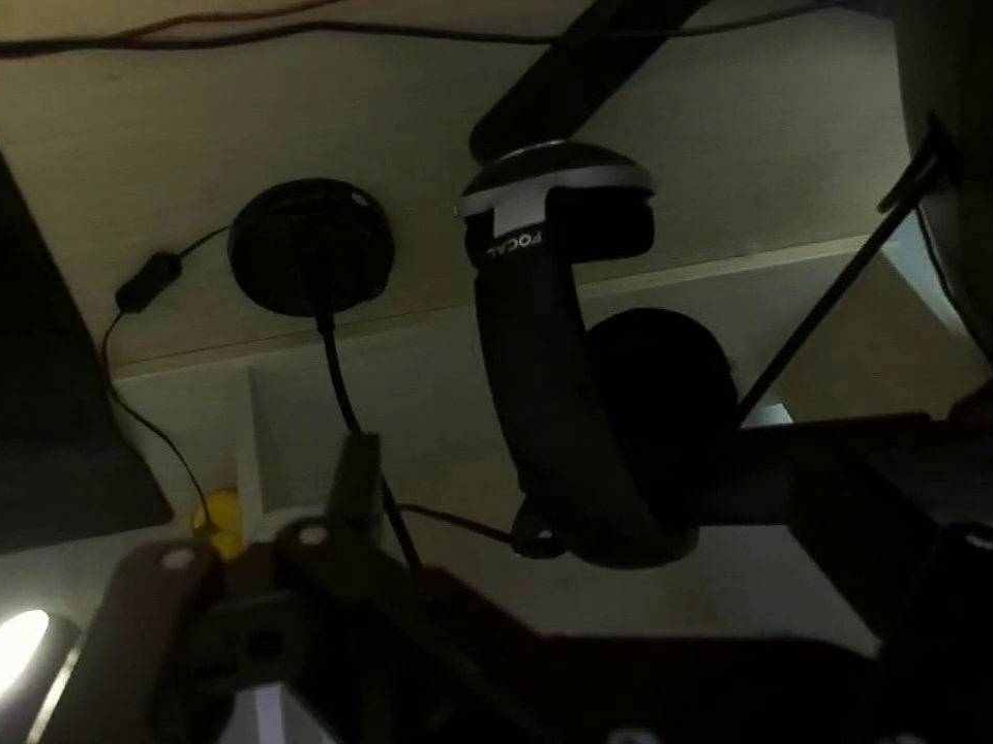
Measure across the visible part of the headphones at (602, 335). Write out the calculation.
Actual span ≈ 19.9 cm
Edges: (569, 142), (642, 566)
Span in the image = sqrt((642 - 569)^2 + (566 - 142)^2) = 430 px
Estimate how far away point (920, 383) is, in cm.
68.0
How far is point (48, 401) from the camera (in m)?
0.62
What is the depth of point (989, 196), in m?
0.30
